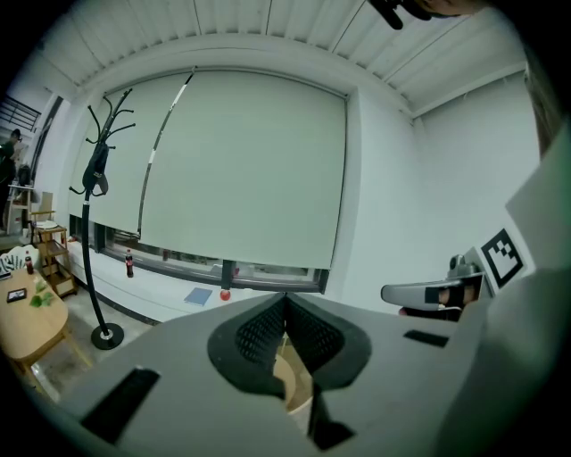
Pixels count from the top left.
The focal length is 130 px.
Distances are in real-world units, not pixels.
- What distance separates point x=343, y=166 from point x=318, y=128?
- 0.43 m.
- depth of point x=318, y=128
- 1.07 m.
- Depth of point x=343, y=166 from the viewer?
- 1.14 m.
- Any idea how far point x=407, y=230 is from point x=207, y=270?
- 2.08 m.
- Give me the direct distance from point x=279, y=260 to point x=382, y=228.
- 0.93 m.
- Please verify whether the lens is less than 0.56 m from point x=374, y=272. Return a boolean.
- False
